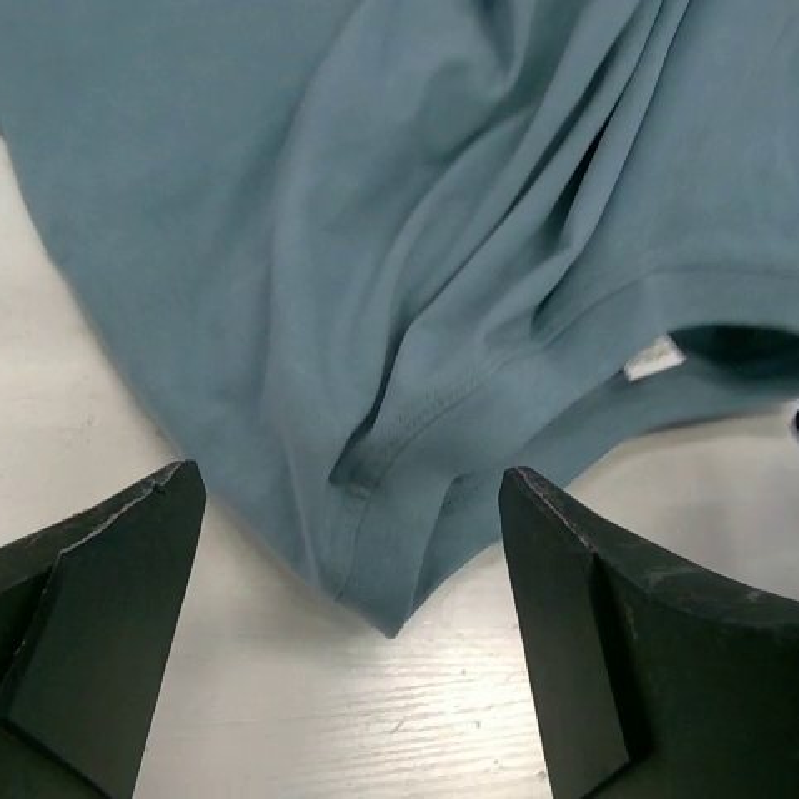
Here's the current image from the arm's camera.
Q: How far am I from the cloth located at <372, 242>, measured at the fingertips (meters)? Tell me briefly.
A: I'd put it at 0.092 meters.
